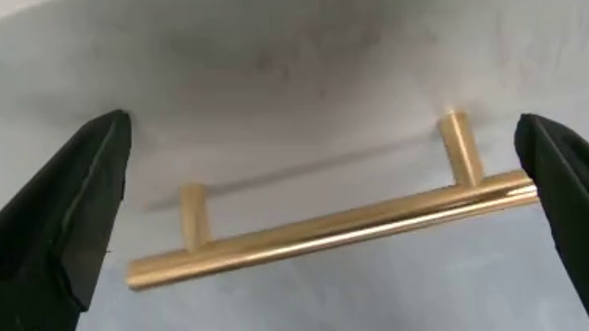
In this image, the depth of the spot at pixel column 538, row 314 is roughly 56.6 cm.
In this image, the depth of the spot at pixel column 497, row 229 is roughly 58.9 cm.
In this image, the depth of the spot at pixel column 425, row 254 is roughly 60.4 cm.
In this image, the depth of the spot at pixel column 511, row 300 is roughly 57.3 cm.
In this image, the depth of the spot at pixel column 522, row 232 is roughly 58.2 cm.
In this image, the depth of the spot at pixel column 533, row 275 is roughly 57.0 cm.
